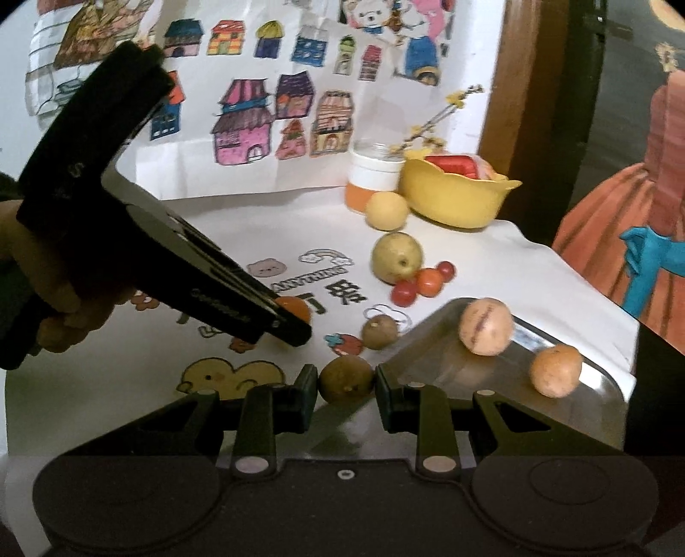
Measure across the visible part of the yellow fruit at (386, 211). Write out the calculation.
Physical span ≈ 6.1 cm
Opposite edges: (365, 211), (409, 211)
Span in pixels = 409 − 365 = 44 px
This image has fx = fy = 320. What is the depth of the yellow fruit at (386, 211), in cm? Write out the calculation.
Depth = focal length × physical span ÷ span in pixels = 320 × 6.1 ÷ 44 = 44.4 cm
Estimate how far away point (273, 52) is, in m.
0.297
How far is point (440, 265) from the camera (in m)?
0.349
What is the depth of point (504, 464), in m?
0.051
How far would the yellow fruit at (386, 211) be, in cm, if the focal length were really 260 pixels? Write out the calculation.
Depth = focal length × physical span ÷ span in pixels = 260 × 6.1 ÷ 44 = 36.0 cm
